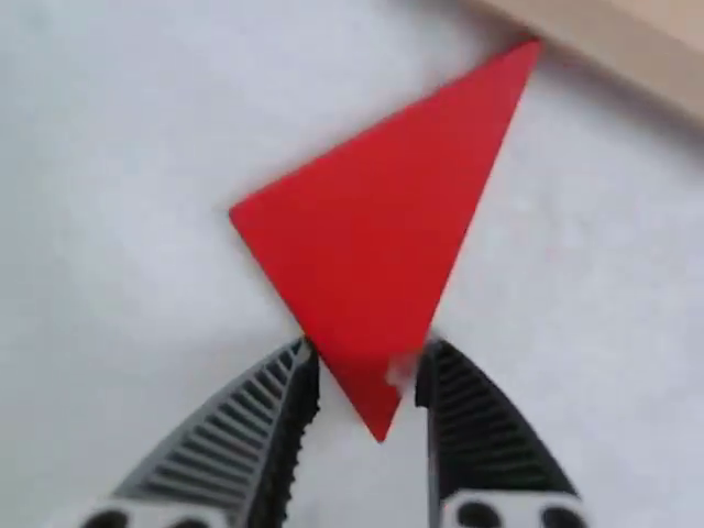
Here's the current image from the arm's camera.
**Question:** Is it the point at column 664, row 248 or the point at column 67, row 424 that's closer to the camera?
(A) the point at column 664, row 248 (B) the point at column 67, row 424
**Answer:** (A) the point at column 664, row 248

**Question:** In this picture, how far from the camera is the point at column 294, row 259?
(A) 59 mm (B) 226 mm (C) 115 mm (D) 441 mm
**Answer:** (C) 115 mm

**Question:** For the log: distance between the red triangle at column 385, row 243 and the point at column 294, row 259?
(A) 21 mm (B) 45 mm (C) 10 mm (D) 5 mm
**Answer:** (A) 21 mm

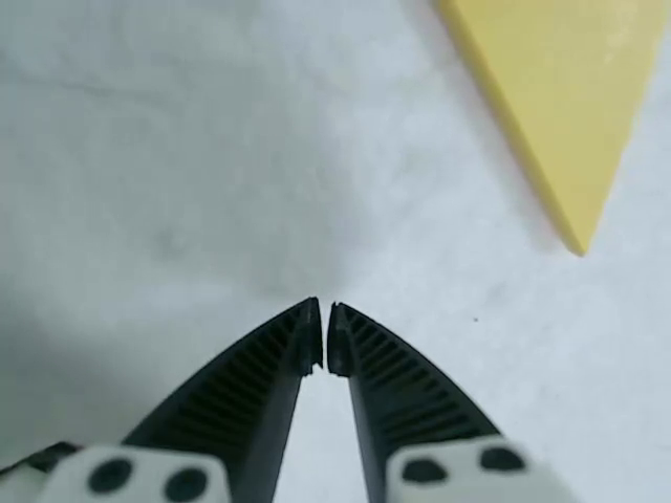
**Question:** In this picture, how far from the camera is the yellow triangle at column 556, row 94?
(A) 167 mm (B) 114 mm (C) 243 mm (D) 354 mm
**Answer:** (B) 114 mm

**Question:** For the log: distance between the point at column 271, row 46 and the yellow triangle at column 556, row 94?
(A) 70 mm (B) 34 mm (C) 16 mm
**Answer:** (A) 70 mm

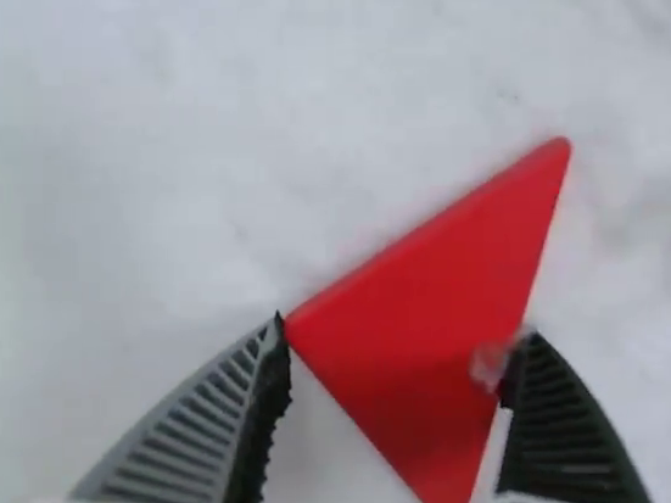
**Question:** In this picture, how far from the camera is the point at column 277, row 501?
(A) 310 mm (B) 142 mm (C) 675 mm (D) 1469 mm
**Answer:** (B) 142 mm

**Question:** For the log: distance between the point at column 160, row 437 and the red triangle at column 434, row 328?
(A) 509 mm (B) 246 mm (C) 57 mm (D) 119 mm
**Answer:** (C) 57 mm

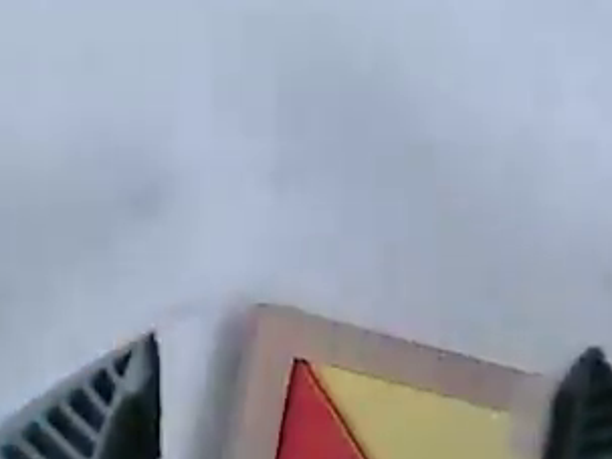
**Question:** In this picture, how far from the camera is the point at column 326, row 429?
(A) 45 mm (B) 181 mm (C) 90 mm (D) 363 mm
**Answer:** (B) 181 mm

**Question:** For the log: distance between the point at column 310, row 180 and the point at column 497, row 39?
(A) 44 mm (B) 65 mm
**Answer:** (B) 65 mm

